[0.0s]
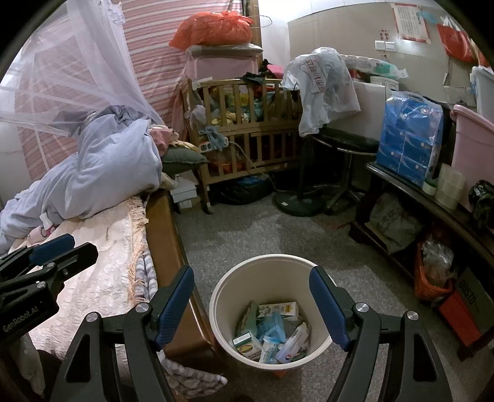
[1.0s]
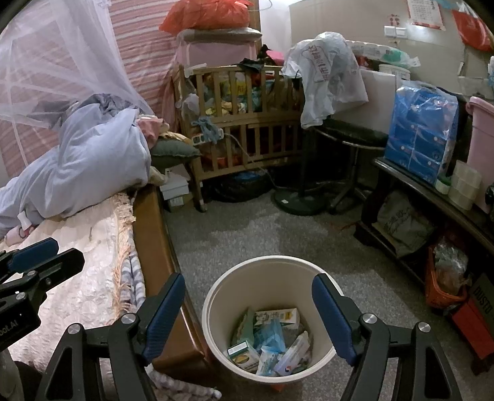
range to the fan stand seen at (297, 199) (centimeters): 122.6
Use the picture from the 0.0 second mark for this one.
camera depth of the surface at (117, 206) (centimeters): 46.4
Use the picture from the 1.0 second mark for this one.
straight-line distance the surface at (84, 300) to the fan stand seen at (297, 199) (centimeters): 116.0
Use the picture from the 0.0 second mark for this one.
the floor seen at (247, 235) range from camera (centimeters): 105.1
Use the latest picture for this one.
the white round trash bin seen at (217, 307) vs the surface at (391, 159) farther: surface at (391, 159)
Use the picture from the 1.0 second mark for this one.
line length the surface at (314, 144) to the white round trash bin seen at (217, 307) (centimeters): 110.7
